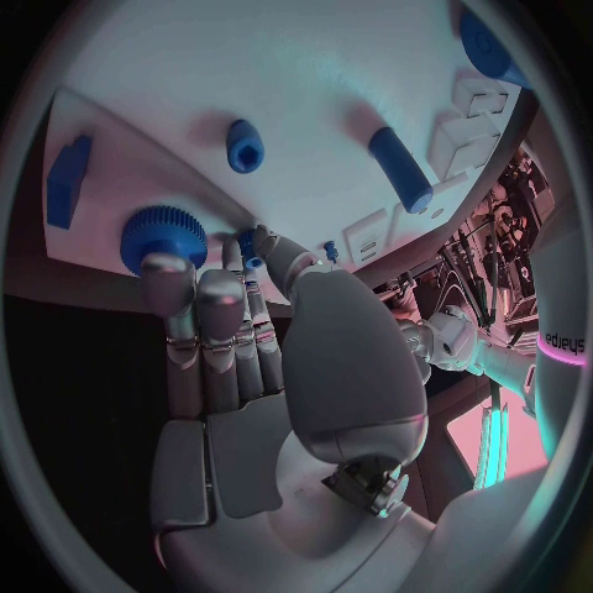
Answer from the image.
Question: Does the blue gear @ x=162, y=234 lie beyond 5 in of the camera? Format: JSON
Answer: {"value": false}

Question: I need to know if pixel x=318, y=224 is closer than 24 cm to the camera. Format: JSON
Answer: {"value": true}

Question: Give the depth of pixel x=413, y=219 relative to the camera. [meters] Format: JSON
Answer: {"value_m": 0.176}

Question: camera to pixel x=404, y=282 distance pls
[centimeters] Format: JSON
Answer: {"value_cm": 132.0}

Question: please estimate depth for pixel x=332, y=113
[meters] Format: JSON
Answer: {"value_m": 0.053}

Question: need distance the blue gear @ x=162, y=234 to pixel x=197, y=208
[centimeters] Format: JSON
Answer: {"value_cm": 2.4}

